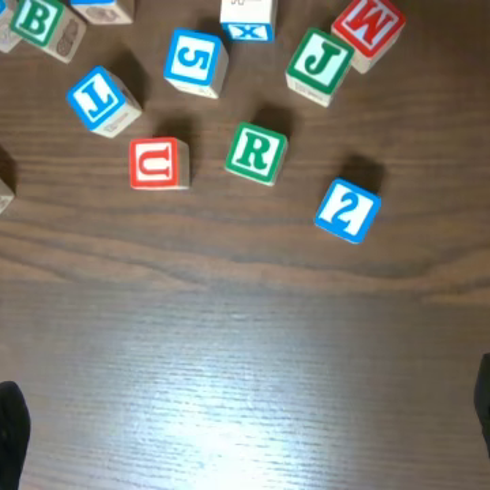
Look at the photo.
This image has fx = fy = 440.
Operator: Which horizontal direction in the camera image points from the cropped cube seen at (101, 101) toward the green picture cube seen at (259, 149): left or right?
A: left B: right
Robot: B
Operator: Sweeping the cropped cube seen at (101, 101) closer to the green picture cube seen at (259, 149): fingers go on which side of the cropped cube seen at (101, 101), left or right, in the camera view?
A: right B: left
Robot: B
